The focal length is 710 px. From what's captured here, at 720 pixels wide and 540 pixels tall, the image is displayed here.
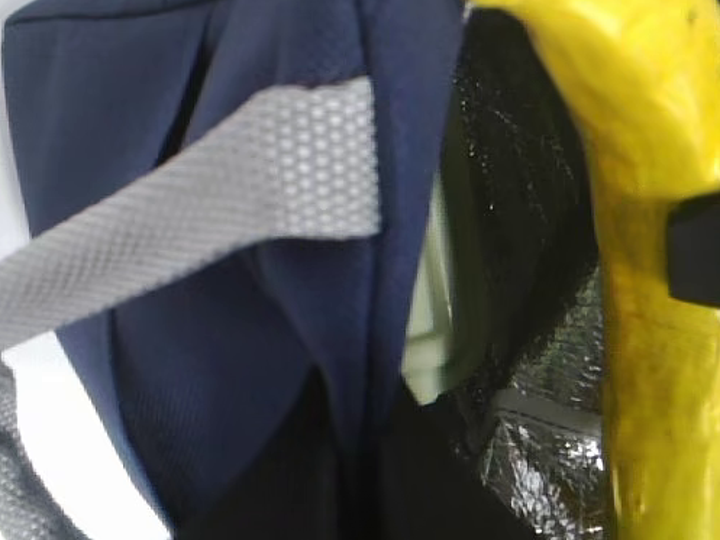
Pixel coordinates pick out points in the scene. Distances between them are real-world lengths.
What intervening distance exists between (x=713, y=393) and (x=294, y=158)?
8.6cm

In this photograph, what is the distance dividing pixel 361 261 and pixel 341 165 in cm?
1.3

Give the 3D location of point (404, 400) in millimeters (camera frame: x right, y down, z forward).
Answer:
(6, 19, 104)

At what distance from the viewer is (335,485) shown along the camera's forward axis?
0.275 feet

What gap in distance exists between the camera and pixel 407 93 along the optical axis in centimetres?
8.8

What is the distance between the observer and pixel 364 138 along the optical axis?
0.088 meters

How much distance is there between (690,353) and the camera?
12.5 centimetres

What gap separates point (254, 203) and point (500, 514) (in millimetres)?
46

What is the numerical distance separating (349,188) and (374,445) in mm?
34

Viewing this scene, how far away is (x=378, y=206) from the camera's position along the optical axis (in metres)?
0.091

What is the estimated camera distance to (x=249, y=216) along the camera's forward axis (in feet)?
0.298

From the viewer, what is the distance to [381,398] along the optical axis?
9.8 cm

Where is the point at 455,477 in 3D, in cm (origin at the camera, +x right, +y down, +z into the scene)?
(1.1, 2.4, 8.5)

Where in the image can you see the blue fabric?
[286,87]

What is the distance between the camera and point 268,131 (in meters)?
0.087
